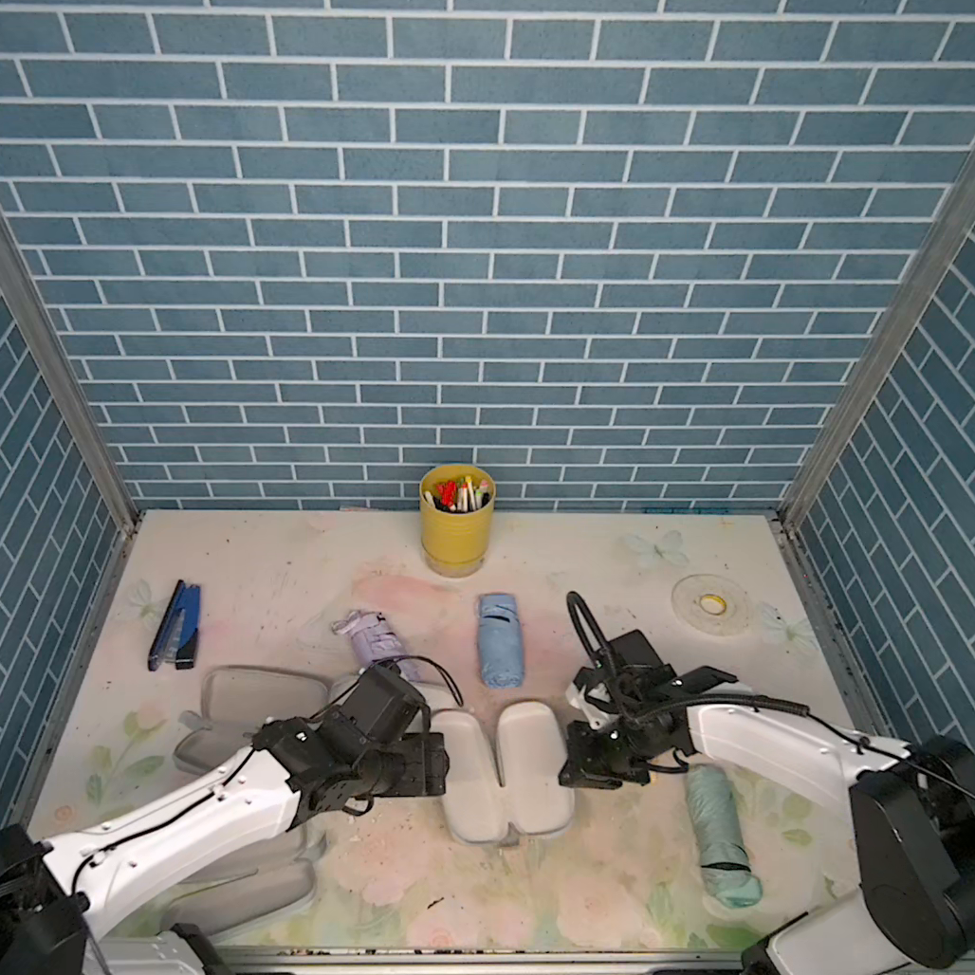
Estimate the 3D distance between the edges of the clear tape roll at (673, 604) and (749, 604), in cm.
11.9
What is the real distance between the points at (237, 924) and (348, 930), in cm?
12.8
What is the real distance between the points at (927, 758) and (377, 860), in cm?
59.9
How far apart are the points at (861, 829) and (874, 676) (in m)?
0.709
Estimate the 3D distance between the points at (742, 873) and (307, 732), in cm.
56.0
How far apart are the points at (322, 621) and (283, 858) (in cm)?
36.3
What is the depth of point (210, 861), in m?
0.520
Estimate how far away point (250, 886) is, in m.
0.835
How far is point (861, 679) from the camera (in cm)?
108.7
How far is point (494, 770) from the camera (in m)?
0.904
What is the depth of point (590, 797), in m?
0.911
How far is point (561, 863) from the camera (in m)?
0.862
